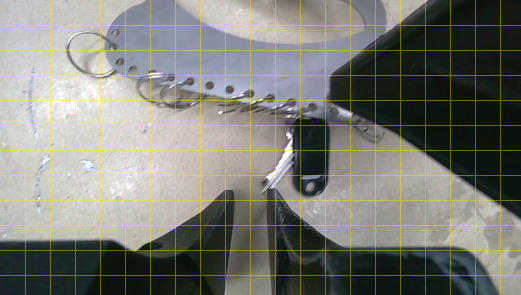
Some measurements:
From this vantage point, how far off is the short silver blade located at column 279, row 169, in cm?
Its depth is about 15.4 cm.
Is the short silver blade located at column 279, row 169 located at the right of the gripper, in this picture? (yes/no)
yes
